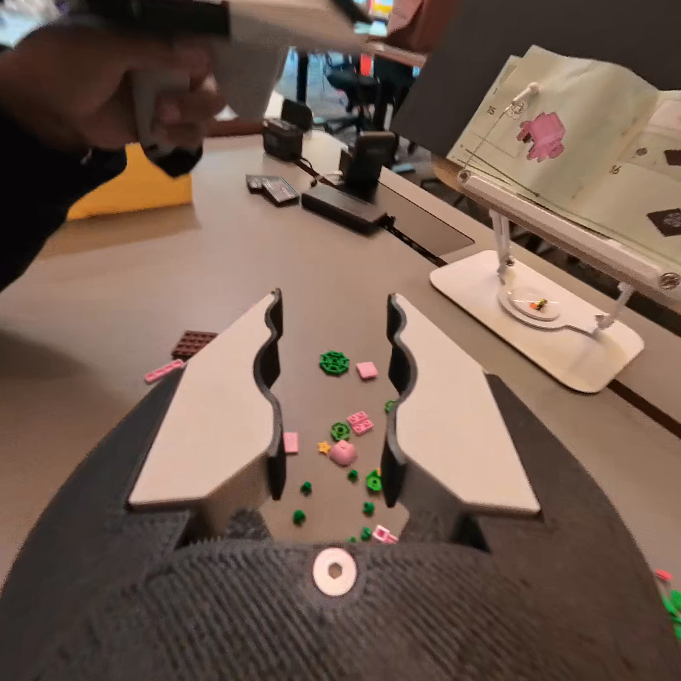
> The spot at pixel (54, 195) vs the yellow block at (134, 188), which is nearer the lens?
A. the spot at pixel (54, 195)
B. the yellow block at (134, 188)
A.
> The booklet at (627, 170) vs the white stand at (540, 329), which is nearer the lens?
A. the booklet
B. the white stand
A.
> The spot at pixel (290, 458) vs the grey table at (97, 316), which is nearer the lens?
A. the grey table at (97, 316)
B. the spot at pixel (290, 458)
B.
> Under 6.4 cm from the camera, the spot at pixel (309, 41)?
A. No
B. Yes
A.
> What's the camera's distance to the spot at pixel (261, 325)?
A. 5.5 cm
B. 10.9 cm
B.
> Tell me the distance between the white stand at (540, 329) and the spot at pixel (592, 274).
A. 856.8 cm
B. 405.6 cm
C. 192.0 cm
C.
